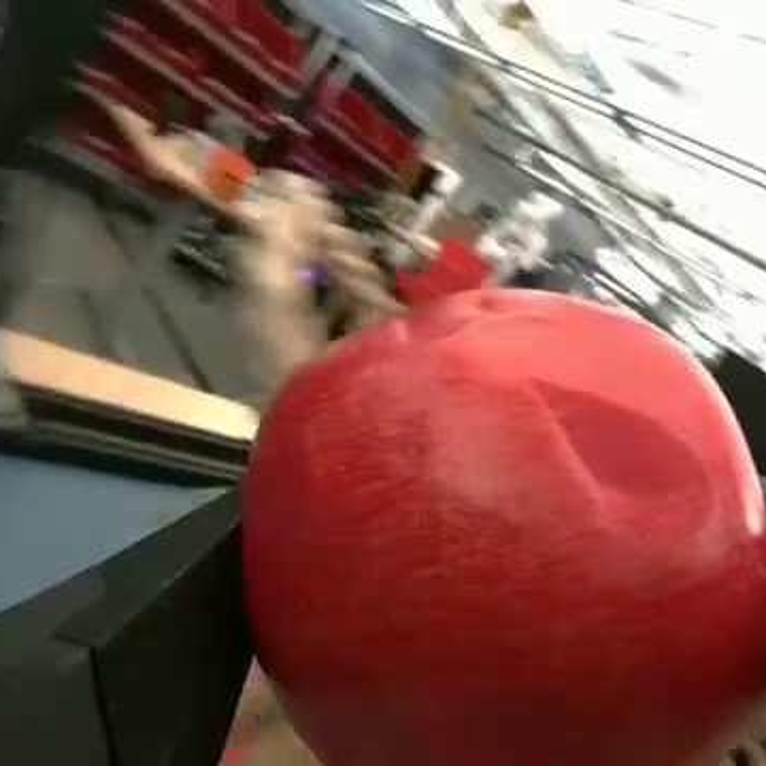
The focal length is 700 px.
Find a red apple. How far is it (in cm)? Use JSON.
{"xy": [507, 530], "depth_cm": 7.4}
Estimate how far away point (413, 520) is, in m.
0.075
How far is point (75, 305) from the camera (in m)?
2.623
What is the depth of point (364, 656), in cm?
7.5
